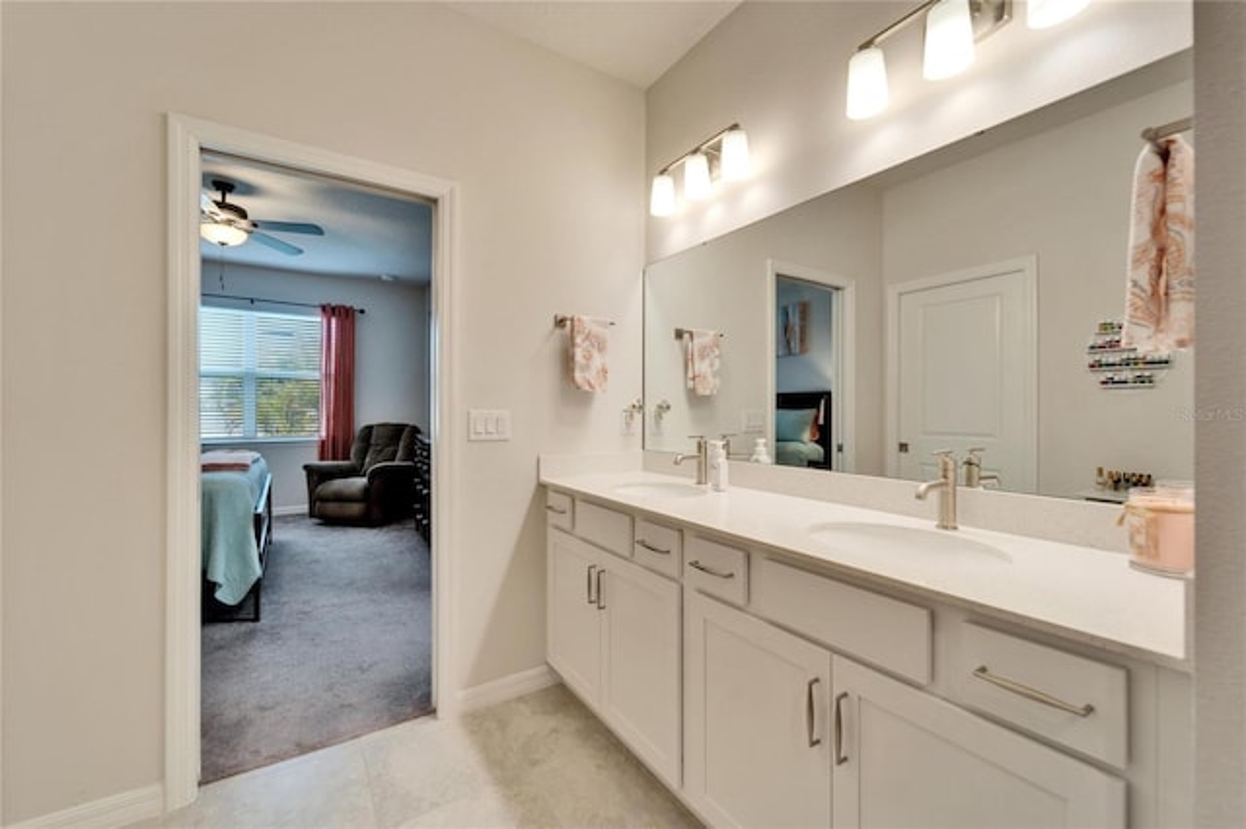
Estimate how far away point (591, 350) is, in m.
2.22
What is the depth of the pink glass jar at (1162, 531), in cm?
86.3
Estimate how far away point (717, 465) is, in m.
1.94
